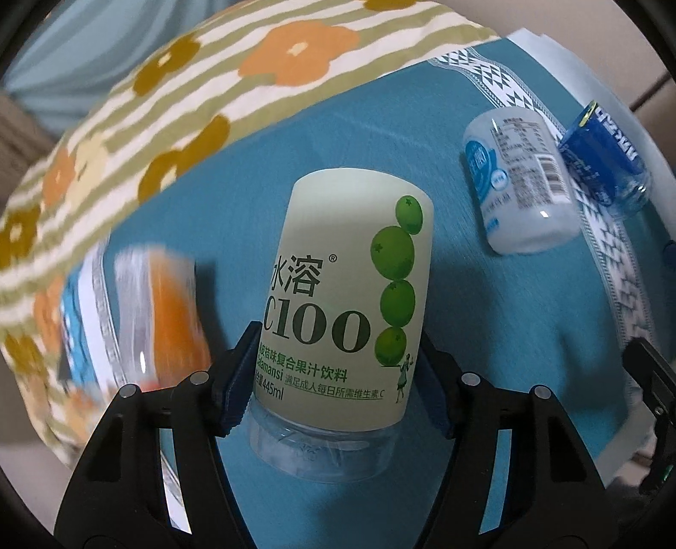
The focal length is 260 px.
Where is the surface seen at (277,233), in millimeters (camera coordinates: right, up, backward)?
(-39, 26, -168)

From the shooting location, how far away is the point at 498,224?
0.114 metres

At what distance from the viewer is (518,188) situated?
10.2cm

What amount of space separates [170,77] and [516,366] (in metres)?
0.896

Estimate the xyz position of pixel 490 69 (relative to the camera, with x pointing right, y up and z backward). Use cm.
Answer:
(16.0, 20.9, -17.5)

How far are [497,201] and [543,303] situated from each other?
8.8 cm

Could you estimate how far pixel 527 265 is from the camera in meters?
0.146

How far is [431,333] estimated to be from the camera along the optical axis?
0.484 feet

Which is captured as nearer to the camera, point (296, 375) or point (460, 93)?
point (296, 375)

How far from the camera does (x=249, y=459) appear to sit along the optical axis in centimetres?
14.6

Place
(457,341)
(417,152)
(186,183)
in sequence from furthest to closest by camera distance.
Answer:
(186,183) → (417,152) → (457,341)

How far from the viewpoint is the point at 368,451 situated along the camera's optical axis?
0.076 metres

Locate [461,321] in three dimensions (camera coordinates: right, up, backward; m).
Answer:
(0.075, -0.029, -0.146)

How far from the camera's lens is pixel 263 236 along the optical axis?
16.9cm

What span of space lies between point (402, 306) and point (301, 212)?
46 mm

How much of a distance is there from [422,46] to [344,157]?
468 mm

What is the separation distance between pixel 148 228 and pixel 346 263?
0.667 feet

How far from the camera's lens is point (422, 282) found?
88mm

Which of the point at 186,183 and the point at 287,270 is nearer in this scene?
the point at 287,270

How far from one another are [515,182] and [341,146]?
4.77 inches

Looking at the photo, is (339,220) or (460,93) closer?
(339,220)

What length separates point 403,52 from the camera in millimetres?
381

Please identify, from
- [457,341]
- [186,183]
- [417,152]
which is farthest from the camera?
[186,183]
